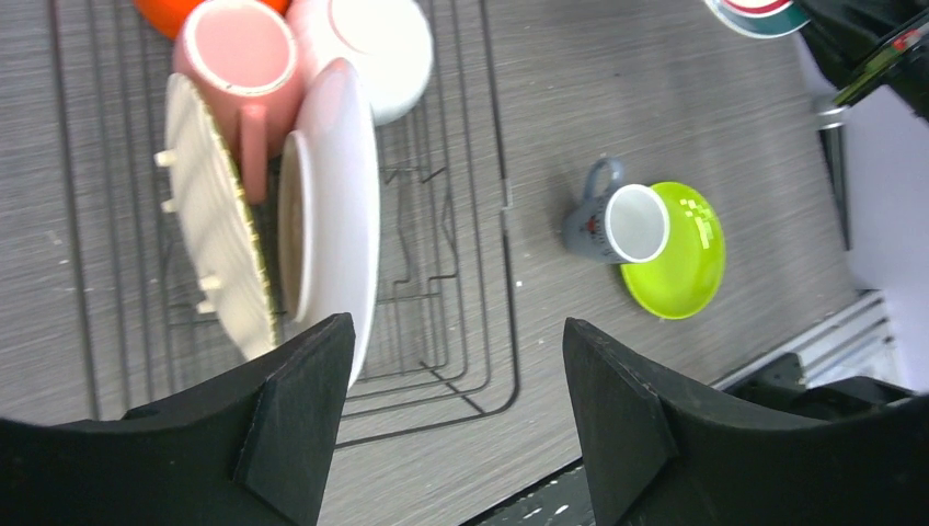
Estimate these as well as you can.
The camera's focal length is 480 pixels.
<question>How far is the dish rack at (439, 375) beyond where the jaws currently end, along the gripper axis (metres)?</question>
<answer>The dish rack at (439, 375) is 0.117 m ahead.</answer>
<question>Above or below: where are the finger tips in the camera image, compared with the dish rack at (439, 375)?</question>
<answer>The finger tips appear above the dish rack at (439, 375) in the camera image.</answer>
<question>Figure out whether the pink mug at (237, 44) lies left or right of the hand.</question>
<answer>Left for the pink mug at (237, 44).</answer>
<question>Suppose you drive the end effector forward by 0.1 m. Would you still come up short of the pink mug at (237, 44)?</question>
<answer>yep</answer>
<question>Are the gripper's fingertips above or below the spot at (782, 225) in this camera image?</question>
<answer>The gripper's fingertips appear below the spot at (782, 225) in the camera image.</answer>
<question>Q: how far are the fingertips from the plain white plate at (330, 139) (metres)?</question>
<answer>It measures 0.129 m.</answer>
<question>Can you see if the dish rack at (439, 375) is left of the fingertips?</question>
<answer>yep</answer>
